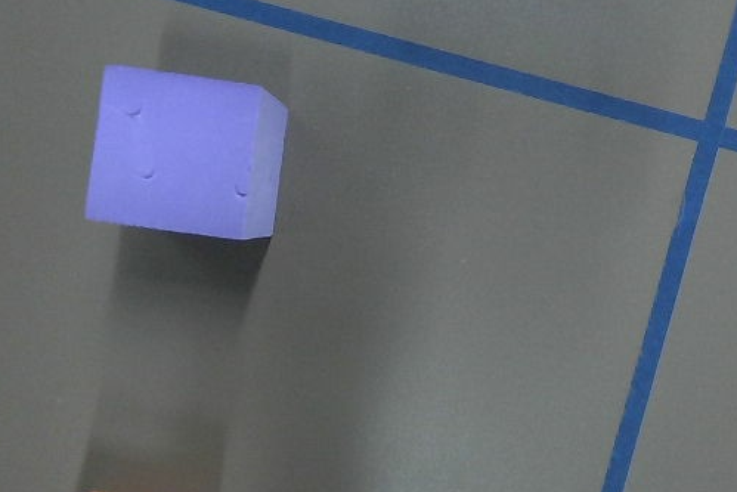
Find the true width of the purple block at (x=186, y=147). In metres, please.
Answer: 0.075 m
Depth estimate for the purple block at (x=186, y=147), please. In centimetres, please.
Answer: 26.3 cm
